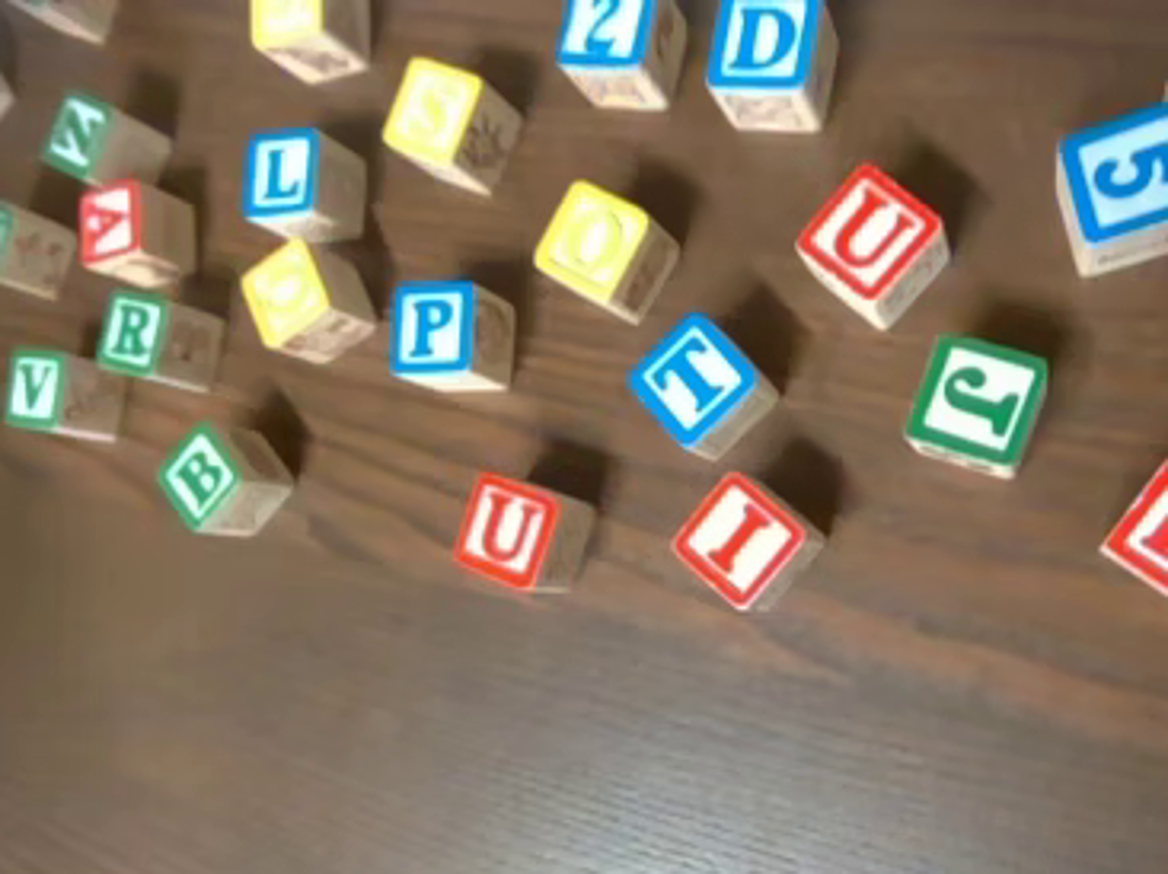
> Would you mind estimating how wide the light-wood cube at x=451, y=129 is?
4.0 centimeters
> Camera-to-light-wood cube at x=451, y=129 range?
34.1 centimeters
